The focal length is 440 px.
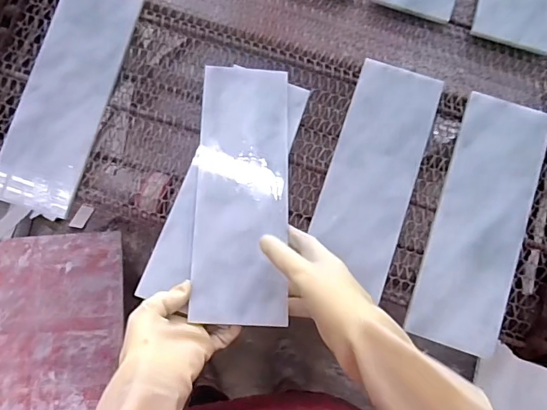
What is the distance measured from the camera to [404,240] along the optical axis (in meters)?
0.57

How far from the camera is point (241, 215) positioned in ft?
1.62

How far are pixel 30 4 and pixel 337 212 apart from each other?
0.51m

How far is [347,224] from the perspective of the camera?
551 millimetres

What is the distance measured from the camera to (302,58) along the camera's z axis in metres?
0.60

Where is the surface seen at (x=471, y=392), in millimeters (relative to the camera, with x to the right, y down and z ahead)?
(153, 146, 352)

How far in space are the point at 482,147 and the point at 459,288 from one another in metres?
0.18

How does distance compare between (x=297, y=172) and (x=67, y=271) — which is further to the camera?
(x=67, y=271)

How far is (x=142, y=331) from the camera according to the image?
0.41 metres

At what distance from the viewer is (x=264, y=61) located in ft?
1.97

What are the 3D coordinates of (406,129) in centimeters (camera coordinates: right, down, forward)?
(17.0, -9.7, 57.7)

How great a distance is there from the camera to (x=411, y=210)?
1.898 feet

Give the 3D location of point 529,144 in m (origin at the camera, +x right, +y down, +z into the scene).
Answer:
(0.326, -0.078, 0.585)

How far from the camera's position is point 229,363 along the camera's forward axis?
121.9cm

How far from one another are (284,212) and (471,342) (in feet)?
0.89

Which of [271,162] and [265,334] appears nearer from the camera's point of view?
[271,162]

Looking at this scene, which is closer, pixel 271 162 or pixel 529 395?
pixel 271 162

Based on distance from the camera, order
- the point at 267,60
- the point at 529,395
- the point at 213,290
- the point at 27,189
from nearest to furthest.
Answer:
the point at 213,290
the point at 27,189
the point at 267,60
the point at 529,395

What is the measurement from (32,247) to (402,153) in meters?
0.97

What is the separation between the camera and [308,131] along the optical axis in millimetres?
591

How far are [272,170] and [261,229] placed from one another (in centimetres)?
7.8

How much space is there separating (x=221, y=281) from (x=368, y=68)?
344 mm

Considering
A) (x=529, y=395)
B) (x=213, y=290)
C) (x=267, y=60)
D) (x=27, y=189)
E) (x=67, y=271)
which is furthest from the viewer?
(x=529, y=395)
